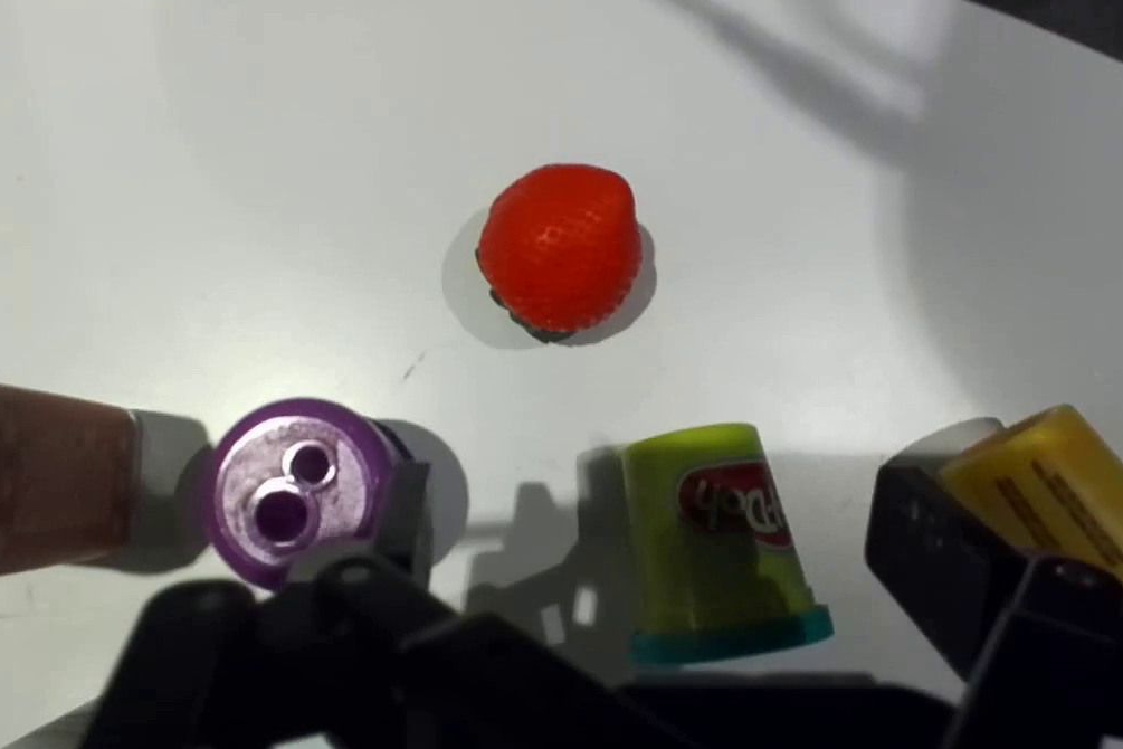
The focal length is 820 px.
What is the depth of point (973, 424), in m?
0.244
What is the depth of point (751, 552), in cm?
20.2
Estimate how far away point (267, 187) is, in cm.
25.3
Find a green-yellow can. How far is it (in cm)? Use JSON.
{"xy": [726, 597], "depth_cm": 20.0}
